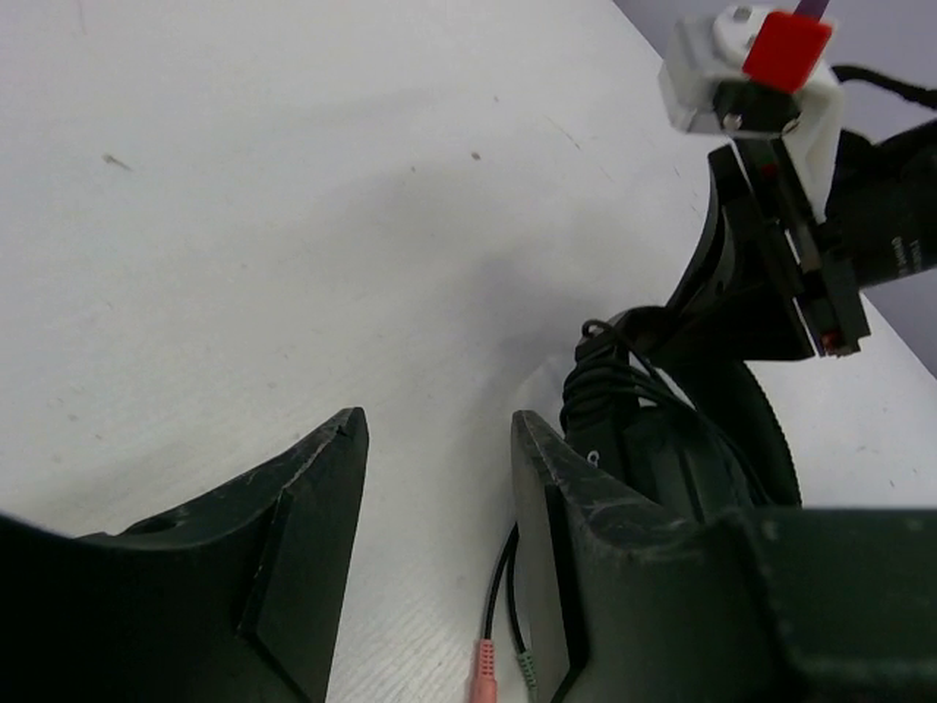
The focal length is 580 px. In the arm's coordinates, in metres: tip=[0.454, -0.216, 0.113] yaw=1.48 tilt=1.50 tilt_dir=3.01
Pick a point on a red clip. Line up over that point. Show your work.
Red clip: at (788, 44)
Where the gripper would land: (324, 524)
Gap right in the picture ≈ 0.068 m
Gap up in the picture ≈ 0.102 m
Picture right, in the arm's axes = (cos(yaw), sin(yaw)) = (cos(1.48), sin(1.48)) = (0.091, 0.996)
Picture up, in the arm's axes = (-sin(yaw), cos(yaw)) = (-0.996, 0.091)
Move = gap right × picture right + gap up × picture up = 0.068 × (0.091, 0.996) + 0.102 × (-0.996, 0.091) = (-0.095, 0.077) m
New position = tip + move = (0.454, -0.216) + (-0.095, 0.077) = (0.359, -0.139) m
Distance to move = √((-0.095)² + 0.077²) = 0.122 m
Lined up to begin with (within 0.02 m)? 0.122 ≥ 0.02, so no
